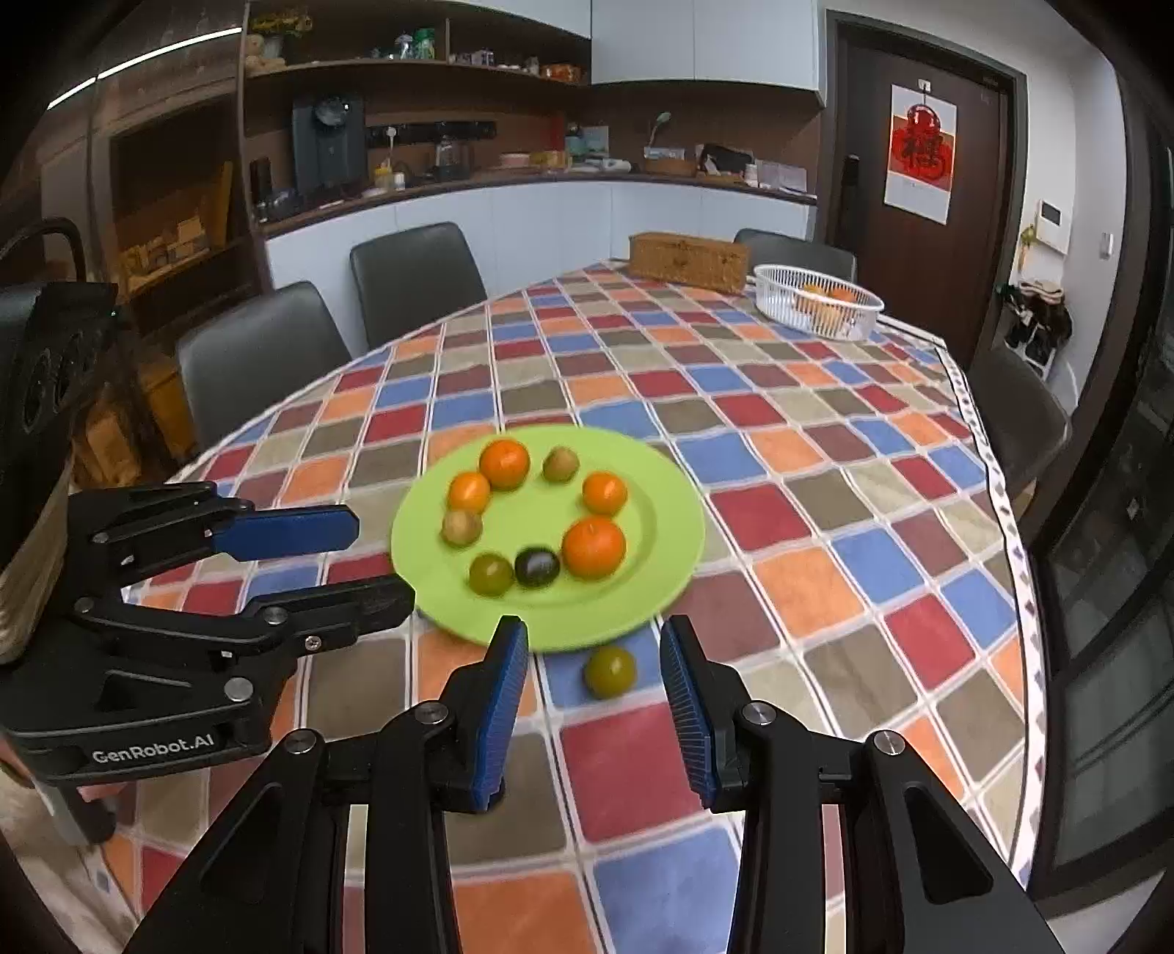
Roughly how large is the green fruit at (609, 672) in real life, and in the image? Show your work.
Actual size ≈ 2.8 cm
Edge pixels: (583, 672), (636, 672)
Size in pixels = 636 - 583 = 53 px
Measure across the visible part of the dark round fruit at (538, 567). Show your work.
Actual size ≈ 2.8 cm
Edge pixels: (513, 567), (560, 567)
Size in pixels = 560 - 513 = 47 px
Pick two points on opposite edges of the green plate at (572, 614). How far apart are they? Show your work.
Actual size ≈ 21.4 cm
Edge pixels: (390, 538), (703, 538)
Size in pixels = 703 - 390 = 313 px
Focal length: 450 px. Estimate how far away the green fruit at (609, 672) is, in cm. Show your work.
Depth = focal length * actual size / size in pixels = 450 * 2.8 / 53 = 23.8 cm
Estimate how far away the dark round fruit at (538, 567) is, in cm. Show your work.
Depth = focal length * actual size / size in pixels = 450 * 2.8 / 47 = 26.8 cm
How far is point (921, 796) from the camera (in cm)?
5.0
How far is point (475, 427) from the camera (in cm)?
43.4
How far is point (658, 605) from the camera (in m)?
0.253
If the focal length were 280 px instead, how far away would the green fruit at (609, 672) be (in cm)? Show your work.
Depth = focal length * actual size / size in pixels = 280 * 2.8 / 53 = 14.8 cm
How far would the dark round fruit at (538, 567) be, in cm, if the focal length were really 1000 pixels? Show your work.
Depth = focal length * actual size / size in pixels = 1000 * 2.8 / 47 = 59.6 cm
